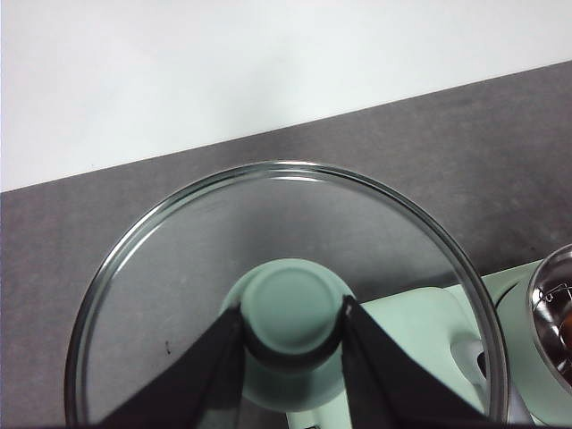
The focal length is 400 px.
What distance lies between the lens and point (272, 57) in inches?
20.16

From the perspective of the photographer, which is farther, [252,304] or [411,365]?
[252,304]

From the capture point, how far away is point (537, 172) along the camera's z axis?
0.565 meters

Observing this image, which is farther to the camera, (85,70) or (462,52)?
(462,52)

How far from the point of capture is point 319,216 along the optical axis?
0.458 m

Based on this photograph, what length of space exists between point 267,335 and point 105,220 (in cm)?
50.9

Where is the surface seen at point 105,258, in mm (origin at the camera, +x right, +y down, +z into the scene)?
(-73, 17, 160)

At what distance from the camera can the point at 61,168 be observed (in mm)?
574

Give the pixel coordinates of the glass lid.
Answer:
[180,259]

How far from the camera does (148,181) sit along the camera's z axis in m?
0.581

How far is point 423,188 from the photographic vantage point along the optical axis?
22.02 inches

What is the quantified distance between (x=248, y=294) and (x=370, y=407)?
0.042 meters

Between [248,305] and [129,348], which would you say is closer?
[248,305]

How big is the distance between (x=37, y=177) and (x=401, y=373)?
633mm

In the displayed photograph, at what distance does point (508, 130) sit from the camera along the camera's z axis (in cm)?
60.4

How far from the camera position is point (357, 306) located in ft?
0.365

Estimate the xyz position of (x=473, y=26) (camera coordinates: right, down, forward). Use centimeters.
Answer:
(24.7, -25.8, 55.8)

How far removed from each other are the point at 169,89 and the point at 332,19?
0.218 metres
